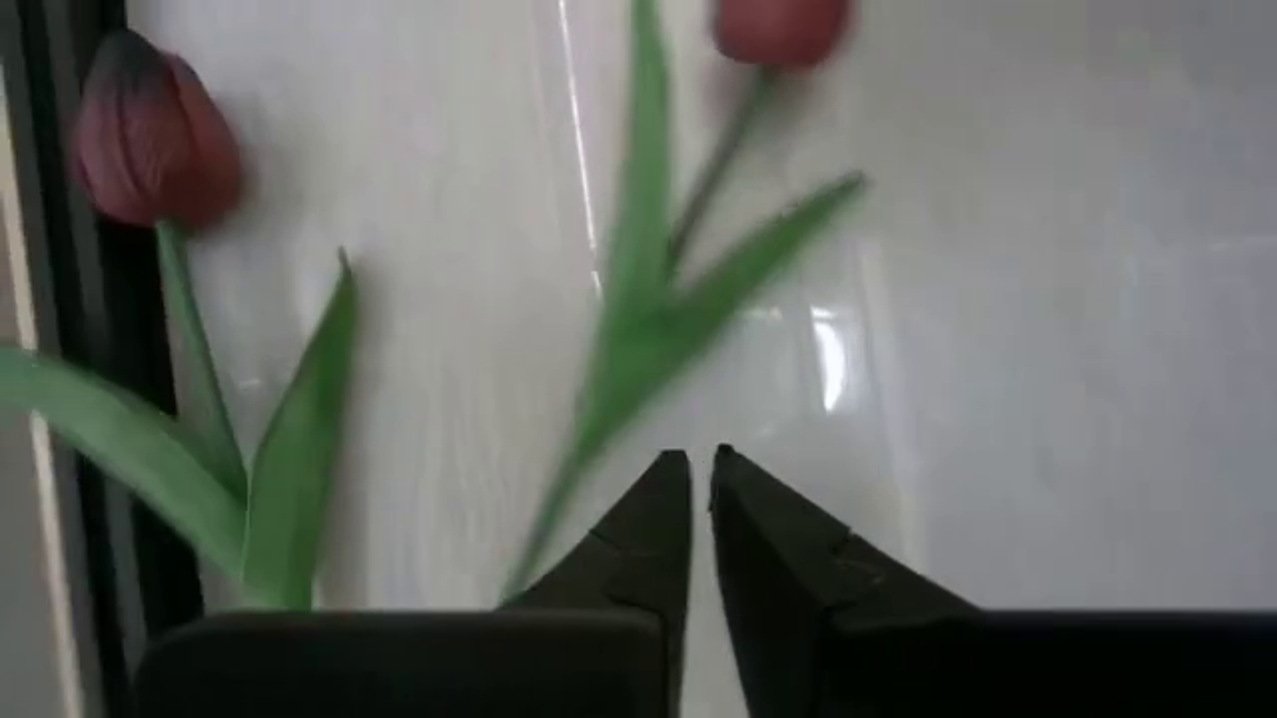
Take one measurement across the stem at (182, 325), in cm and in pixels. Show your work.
Physical size ≈ 6.8 cm
Edges: (156, 225), (226, 487)
Size in the image = √((226 - 156)² + (487 - 225)²) = 271 px
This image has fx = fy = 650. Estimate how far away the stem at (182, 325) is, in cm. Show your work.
Distance = focal length × physical size / size in the image = 650 × 6.8 / 271 = 16.3 cm
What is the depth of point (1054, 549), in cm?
17.1
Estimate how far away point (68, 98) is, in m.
0.165
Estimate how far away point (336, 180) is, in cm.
17.3
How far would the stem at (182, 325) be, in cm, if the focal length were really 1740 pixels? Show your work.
Distance = focal length × physical size / size in the image = 1740 × 6.8 / 271 = 43.7 cm
